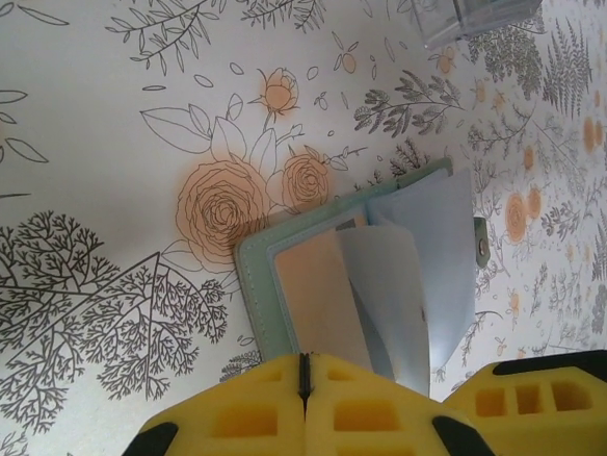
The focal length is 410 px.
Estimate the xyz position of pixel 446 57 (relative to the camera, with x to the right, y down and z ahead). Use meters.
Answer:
(0.089, -0.106, 0.252)

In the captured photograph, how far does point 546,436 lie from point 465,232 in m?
0.120

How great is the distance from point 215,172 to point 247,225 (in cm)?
2.4

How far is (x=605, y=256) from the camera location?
0.497 m

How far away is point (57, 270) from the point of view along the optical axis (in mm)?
114

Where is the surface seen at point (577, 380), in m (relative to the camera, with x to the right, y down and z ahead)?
(0.085, 0.047, 0.126)

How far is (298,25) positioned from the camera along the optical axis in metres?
0.172

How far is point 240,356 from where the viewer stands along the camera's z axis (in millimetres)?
154

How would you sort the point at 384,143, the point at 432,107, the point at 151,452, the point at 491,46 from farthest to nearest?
the point at 491,46
the point at 432,107
the point at 384,143
the point at 151,452

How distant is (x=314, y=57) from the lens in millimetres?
178

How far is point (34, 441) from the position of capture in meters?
0.110

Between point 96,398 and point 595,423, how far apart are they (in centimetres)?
14.5

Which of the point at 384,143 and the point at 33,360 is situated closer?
the point at 33,360

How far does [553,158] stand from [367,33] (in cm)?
26.7

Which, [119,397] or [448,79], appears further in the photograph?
[448,79]

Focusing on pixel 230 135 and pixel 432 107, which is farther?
pixel 432 107

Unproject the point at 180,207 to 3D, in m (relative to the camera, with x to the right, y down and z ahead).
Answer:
(-0.042, -0.007, 0.138)

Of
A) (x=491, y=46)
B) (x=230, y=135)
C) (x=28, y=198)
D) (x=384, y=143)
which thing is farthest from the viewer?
(x=491, y=46)

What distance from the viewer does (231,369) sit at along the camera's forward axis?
152mm

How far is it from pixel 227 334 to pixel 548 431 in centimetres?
10.7

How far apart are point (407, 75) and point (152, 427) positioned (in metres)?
0.216

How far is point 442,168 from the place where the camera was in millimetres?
249

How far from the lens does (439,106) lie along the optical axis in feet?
0.809
